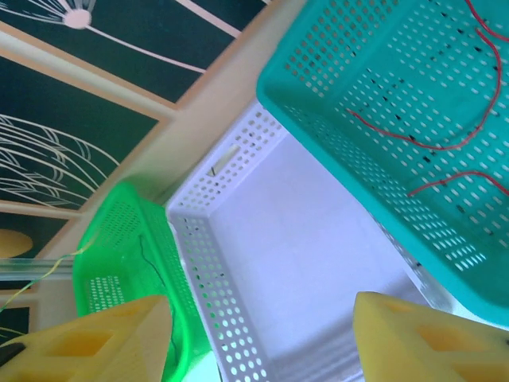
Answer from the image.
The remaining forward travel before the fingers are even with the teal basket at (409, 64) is 33.9 centimetres.
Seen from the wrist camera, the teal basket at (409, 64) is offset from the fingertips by 18.3 centimetres to the right.
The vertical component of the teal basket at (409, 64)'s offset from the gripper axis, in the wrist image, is 4.5 centimetres up.
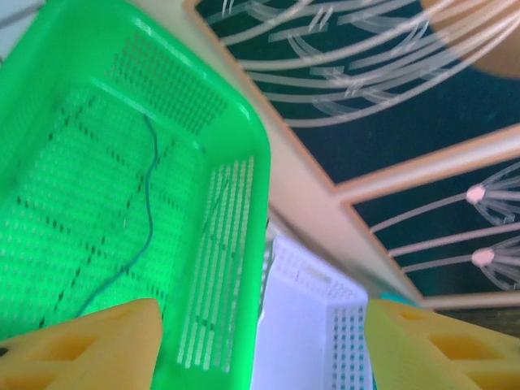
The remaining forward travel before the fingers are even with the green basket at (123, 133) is 29.6 centimetres.
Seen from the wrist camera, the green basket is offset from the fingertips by 15.9 centimetres to the left.
